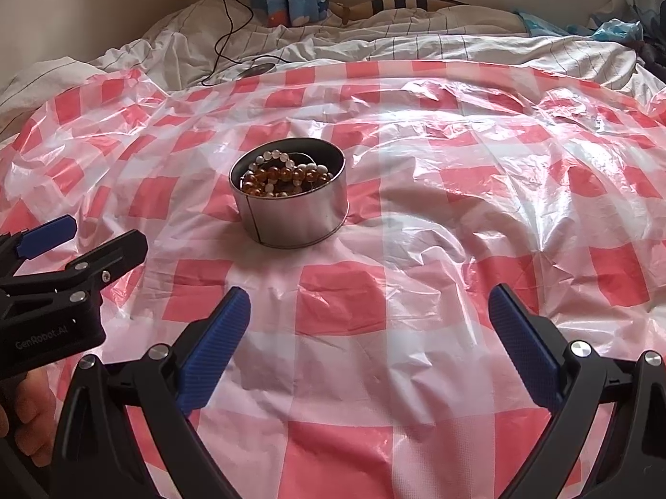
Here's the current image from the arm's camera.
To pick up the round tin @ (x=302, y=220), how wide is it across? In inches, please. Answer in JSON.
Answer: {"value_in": 3.4}
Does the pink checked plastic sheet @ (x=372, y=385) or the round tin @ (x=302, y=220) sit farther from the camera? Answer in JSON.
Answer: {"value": "round tin"}
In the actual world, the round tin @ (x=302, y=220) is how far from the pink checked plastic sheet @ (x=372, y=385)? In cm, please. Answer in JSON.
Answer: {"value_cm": 12.6}
